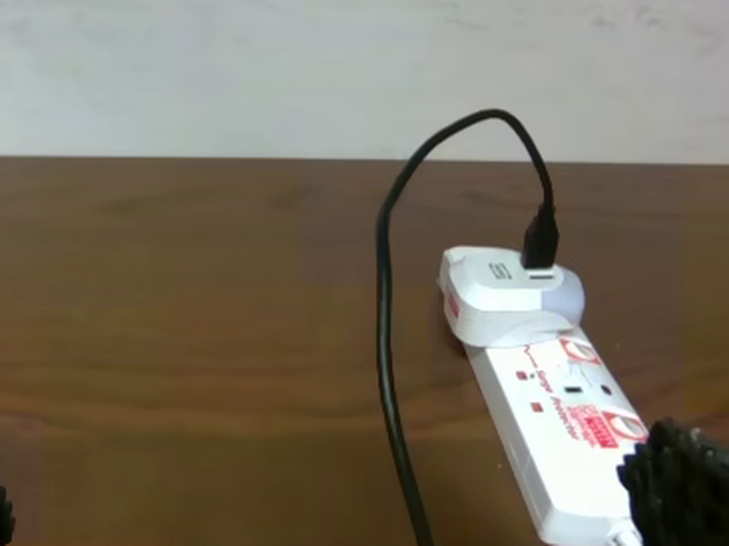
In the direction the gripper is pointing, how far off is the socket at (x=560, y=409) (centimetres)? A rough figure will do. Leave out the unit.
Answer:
18
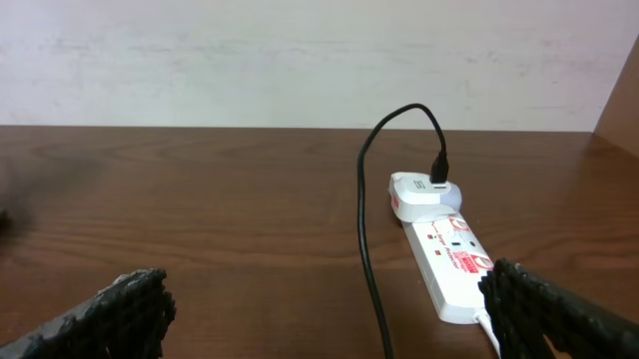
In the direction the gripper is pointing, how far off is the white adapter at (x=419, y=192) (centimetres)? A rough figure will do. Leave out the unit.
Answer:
23
